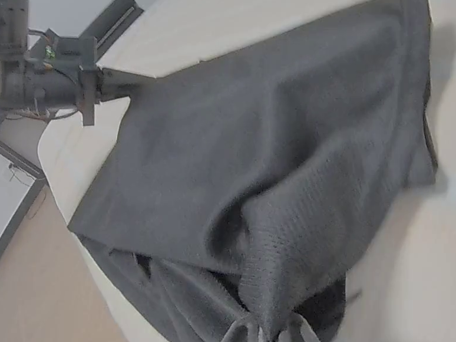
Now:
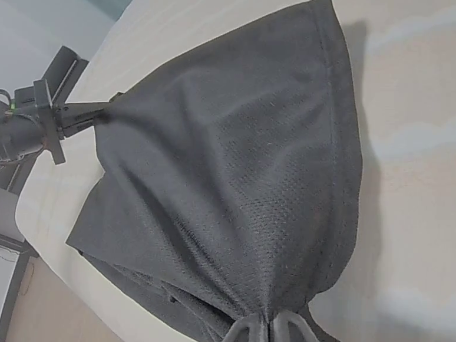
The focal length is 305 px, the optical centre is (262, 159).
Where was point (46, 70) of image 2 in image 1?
[98, 15]
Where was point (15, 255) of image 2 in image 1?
[31, 179]
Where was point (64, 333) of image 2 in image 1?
[58, 265]
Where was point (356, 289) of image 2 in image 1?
[347, 332]
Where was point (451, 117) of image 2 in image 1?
out of view
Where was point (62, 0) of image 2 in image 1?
out of view
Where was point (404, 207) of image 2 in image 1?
[423, 261]
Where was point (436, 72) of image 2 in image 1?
out of view
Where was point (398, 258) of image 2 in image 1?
[401, 314]
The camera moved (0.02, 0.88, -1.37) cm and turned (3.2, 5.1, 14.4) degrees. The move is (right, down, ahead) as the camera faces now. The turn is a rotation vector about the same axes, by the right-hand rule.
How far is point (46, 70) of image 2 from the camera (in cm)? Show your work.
In image 1: (98, 15)
Lens distortion: too large to triangulate
Depth ~ 200.3 cm
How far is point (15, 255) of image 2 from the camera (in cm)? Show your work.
In image 1: (31, 179)
Lens distortion: too large to triangulate
Depth ~ 197.5 cm
